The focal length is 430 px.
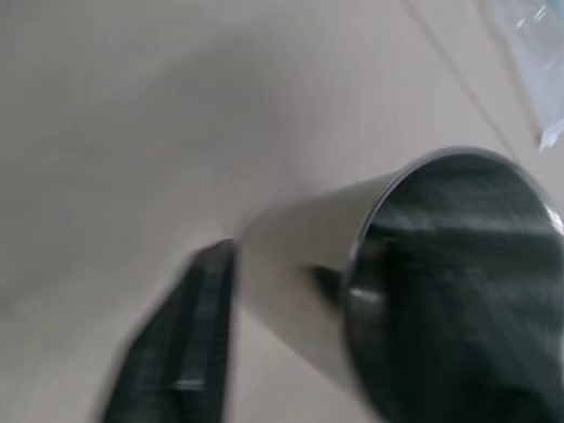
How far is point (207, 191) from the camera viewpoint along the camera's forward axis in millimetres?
149

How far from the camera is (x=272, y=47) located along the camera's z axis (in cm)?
17.5

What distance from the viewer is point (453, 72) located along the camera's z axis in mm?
235

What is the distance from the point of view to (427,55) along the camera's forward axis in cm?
22.6

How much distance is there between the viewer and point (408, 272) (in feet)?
0.258

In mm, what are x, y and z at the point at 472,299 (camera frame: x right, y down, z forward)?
(29, 14, 67)

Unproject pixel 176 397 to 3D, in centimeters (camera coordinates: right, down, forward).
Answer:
(-1.5, 2.6, 5.8)

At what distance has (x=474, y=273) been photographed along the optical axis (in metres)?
0.077

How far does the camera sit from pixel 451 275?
0.073m

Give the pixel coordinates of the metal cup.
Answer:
[356, 263]

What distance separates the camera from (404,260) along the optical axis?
81 millimetres
